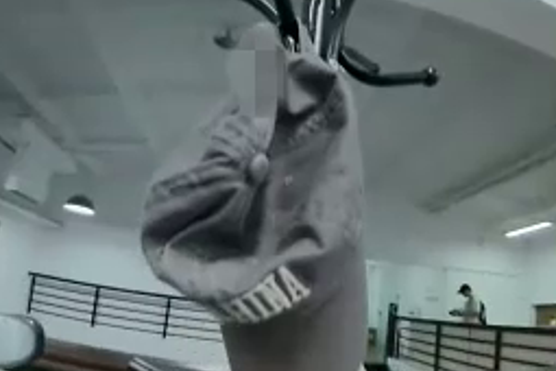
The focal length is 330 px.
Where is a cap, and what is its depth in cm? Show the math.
Location: (254, 219)
Opposite edges: (142, 222), (359, 215)
Apparent size = sqrt((359 - 142)^2 + (222 - 215)^2) = 217 px
True size ≈ 12.2 cm
Distance = focal length * true size / apparent size = 330 * 12.2 / 217 = 18.6 cm
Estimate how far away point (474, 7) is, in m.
0.934
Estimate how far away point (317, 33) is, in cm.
30.3
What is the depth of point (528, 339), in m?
2.964
